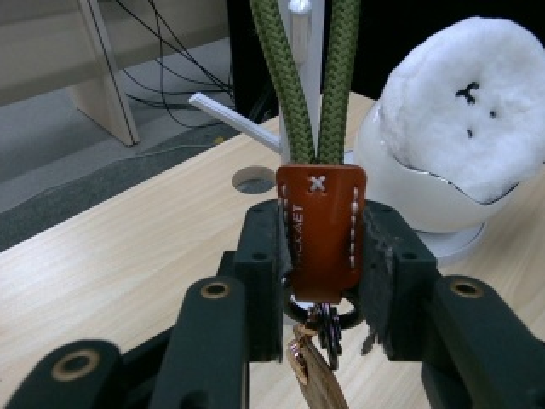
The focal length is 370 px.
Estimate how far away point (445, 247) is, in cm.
30.9
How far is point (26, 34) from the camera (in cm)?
117.7
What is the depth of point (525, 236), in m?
0.339
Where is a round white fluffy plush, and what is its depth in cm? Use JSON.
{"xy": [476, 128], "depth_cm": 27.4}
